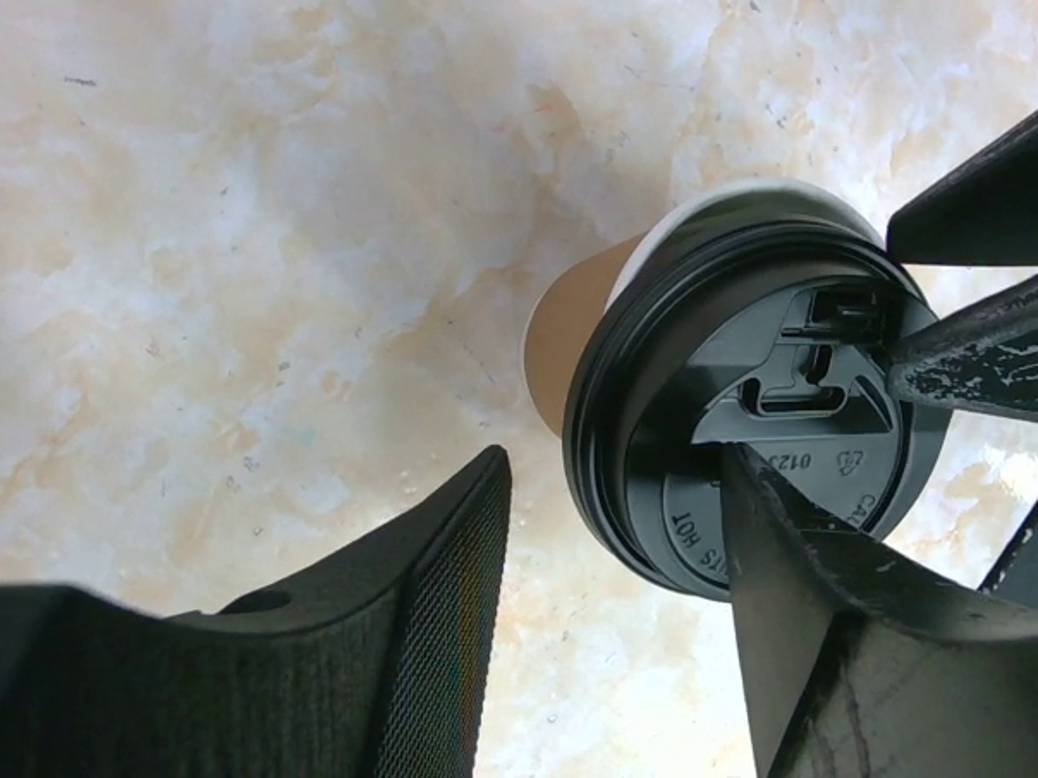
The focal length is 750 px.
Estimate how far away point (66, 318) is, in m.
0.18
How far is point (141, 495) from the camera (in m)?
0.20
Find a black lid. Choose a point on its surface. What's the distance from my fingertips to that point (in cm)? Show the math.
Where the fingertips would meet: pixel (615, 462), depth: about 14.9 cm
Black lid: pixel (762, 309), depth: about 13.7 cm
Ahead = object depth - fingertip depth = 13.7 - 14.9 = -1.2 cm
Right of the fingertips: about 2.7 cm
Down from the fingertips: about -3.0 cm
Straight-line distance = sqrt(ahead^2 + right^2 + down^2) = sqrt((-1.2)^2 + 2.7^2 + (-3.0)^2) = 4.2 cm
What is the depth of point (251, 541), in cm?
20.7
